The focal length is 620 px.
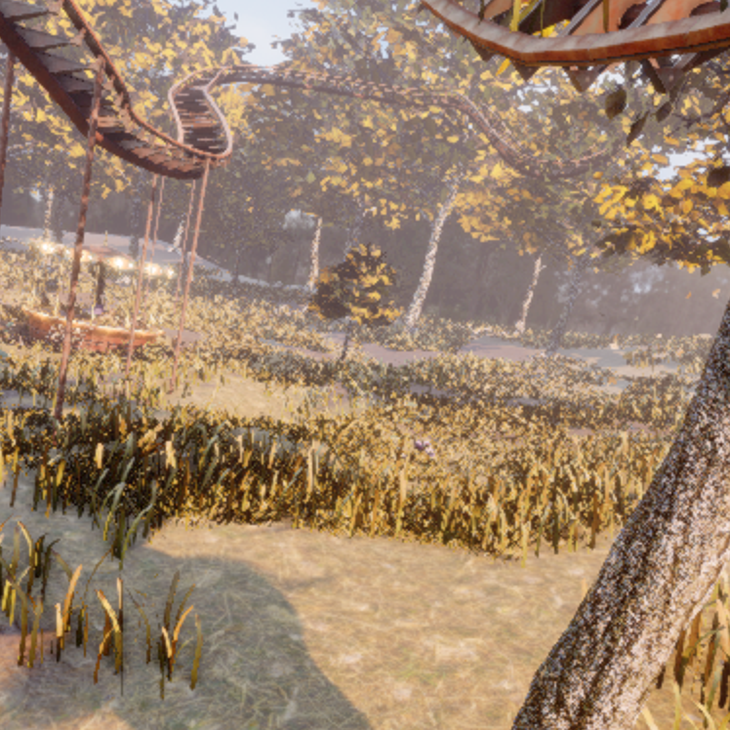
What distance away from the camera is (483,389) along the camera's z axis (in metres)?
33.3

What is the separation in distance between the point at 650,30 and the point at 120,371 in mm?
26143

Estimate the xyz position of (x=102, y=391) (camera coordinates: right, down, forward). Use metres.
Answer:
(-10.65, 1.12, 24.45)

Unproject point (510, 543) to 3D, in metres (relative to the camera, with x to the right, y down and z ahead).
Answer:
(2.80, 3.53, 12.13)

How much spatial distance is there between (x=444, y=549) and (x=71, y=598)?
6.93 m

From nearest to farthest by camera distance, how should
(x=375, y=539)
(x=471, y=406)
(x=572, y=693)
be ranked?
(x=572, y=693) → (x=375, y=539) → (x=471, y=406)

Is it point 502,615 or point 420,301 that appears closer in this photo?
point 502,615

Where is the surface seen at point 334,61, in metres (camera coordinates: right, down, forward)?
(-3.72, -33.19, 73.22)

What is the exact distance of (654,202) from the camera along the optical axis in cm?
2386

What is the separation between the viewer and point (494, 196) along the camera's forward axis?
60.5 meters

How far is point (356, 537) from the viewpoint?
39.7 feet

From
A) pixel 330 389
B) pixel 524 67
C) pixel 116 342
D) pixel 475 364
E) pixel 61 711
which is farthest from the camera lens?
pixel 475 364

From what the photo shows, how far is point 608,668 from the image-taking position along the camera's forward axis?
4699 mm

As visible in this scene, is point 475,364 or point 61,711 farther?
point 475,364

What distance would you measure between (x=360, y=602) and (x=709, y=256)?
1860 cm

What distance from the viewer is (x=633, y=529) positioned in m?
4.85

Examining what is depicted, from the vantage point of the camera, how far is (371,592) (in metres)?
9.69

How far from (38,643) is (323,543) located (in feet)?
18.3

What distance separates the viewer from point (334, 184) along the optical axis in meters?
81.1

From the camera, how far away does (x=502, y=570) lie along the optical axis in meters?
10.9

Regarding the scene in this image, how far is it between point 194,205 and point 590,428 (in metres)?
67.0

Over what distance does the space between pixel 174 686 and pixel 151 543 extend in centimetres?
379

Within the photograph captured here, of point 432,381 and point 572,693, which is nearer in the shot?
point 572,693
